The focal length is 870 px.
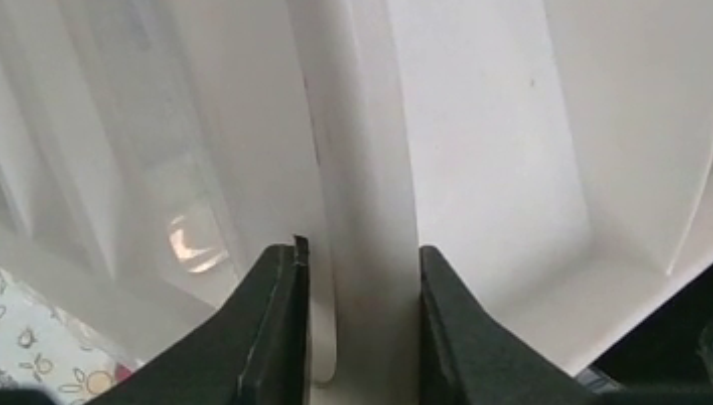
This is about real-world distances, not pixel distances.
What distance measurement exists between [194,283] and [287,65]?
0.072 meters

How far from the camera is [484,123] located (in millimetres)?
233

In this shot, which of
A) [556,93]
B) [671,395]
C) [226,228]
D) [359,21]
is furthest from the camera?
[556,93]

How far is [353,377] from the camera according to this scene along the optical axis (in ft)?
0.427

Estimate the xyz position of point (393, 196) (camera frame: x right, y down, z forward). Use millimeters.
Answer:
(5, -1, 114)

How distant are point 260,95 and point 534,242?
5.22 inches

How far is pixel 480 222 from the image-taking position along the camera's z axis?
235 millimetres

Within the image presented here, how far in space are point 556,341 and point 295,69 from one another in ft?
0.398

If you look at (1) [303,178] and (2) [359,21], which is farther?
(1) [303,178]

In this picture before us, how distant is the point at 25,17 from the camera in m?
0.193

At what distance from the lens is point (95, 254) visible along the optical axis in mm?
208

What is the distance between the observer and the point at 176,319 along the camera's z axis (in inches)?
7.20

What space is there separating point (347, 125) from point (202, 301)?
0.269 feet

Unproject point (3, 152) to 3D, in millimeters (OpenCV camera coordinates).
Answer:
(-96, -14, 235)

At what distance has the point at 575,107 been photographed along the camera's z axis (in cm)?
24.5

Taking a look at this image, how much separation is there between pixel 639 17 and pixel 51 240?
0.164 metres

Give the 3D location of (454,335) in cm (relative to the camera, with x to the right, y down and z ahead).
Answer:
(1.1, 1.5, 10.0)

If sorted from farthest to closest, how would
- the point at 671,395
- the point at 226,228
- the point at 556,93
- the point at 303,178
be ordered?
the point at 556,93, the point at 226,228, the point at 303,178, the point at 671,395

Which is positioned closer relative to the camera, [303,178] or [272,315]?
[272,315]

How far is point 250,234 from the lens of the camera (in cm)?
15.4

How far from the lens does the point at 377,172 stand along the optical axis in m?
0.111
